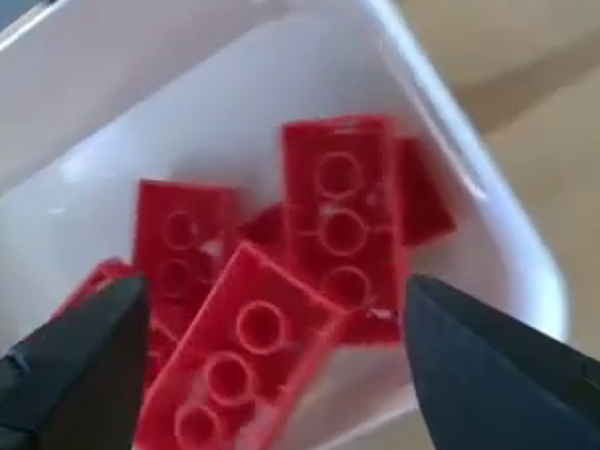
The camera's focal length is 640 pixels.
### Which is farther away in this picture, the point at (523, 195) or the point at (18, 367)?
the point at (523, 195)

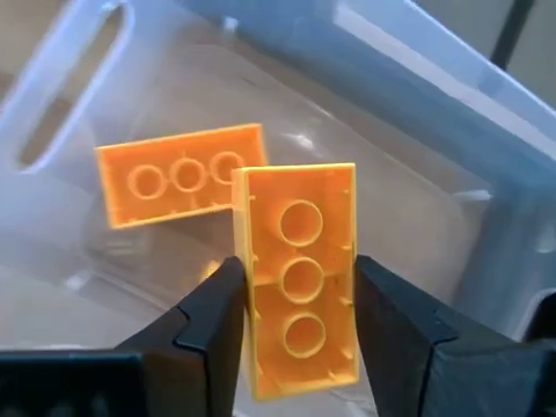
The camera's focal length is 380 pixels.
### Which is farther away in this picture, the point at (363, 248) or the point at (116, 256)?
the point at (363, 248)

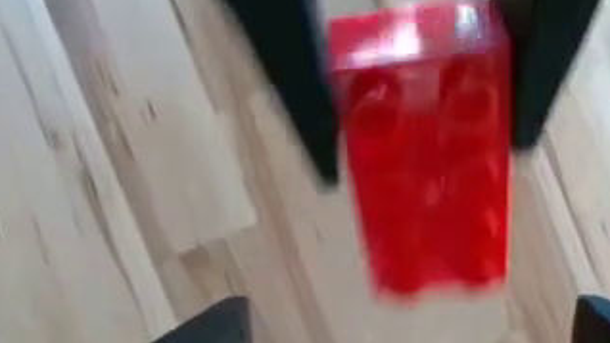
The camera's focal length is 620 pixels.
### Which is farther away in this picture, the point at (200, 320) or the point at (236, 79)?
the point at (236, 79)

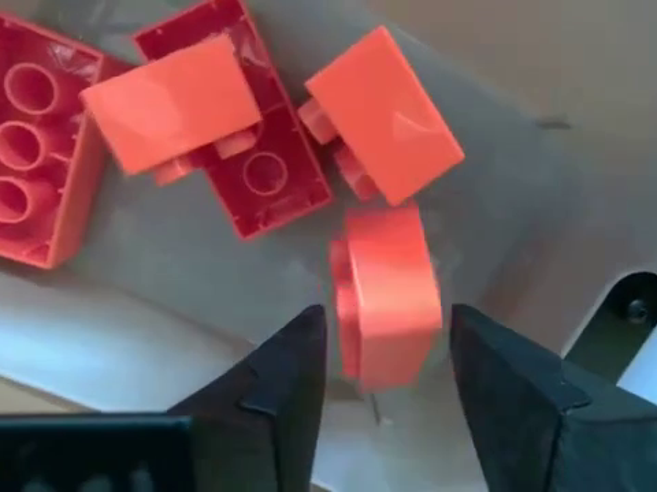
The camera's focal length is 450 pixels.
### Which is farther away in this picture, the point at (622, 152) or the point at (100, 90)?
the point at (622, 152)

